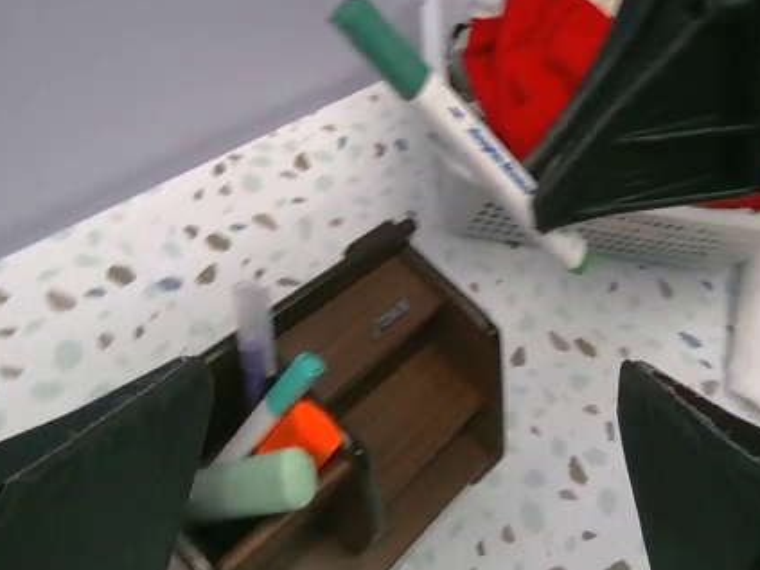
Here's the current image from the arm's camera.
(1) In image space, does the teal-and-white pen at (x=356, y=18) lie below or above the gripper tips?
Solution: above
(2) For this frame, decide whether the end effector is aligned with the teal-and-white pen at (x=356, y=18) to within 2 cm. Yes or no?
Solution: no
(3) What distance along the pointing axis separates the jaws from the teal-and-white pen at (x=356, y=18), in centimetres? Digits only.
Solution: 8.7
